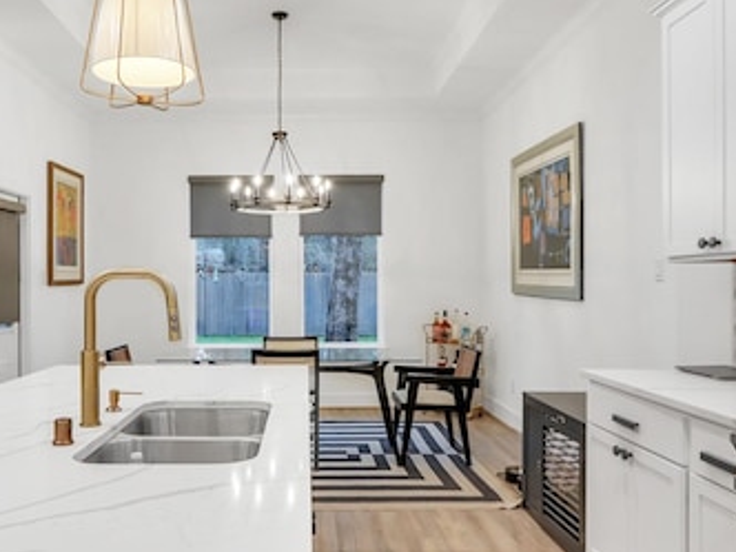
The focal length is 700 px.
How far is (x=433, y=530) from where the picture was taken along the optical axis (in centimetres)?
334

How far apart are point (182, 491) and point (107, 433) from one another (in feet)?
1.96

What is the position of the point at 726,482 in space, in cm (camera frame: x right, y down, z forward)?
(94, 55, 191)

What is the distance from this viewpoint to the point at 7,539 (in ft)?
2.92

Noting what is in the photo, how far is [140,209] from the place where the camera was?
21.7ft

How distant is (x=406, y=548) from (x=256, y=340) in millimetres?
3968

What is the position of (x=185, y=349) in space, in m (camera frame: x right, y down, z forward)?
(-1.78, 0.71, 6.67)

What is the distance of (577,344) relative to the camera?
4.39 metres

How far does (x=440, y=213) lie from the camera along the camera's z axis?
6808mm

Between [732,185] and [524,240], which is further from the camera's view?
[524,240]

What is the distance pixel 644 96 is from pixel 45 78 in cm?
420

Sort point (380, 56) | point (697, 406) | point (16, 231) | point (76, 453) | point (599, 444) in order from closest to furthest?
point (76, 453), point (697, 406), point (599, 444), point (16, 231), point (380, 56)

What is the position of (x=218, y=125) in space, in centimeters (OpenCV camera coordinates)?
(-144, -143, 668)

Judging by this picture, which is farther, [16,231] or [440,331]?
[440,331]

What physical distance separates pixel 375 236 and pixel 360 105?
1.22 meters

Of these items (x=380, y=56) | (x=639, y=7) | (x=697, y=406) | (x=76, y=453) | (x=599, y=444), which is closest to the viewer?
(x=76, y=453)

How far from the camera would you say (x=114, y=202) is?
658cm

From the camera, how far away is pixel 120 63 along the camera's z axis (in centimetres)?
216

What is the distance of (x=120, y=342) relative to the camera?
6.63 m

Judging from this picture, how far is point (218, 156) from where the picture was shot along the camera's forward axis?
21.9ft

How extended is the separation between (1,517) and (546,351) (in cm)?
435

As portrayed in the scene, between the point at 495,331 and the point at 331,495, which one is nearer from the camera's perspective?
the point at 331,495

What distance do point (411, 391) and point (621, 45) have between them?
2.33 m
